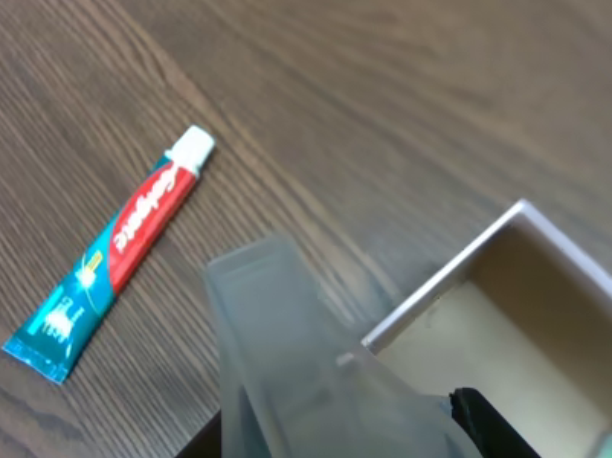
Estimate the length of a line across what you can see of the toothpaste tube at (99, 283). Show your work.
Real span ≈ 13.8 cm
Opposite edges: (31, 366), (208, 154)
Apparent span = √((208 − 31)² + (366 − 154)²) = 276 px
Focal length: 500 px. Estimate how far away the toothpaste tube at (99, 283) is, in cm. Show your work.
Depth = focal length × real span / apparent span = 500 × 13.8 / 276 = 25.0 cm
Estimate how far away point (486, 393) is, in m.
0.246
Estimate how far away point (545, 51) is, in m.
0.311
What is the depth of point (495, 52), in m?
0.310
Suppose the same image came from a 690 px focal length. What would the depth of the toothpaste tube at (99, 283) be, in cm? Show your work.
Depth = focal length × real span / apparent span = 690 × 13.8 / 276 = 34.5 cm
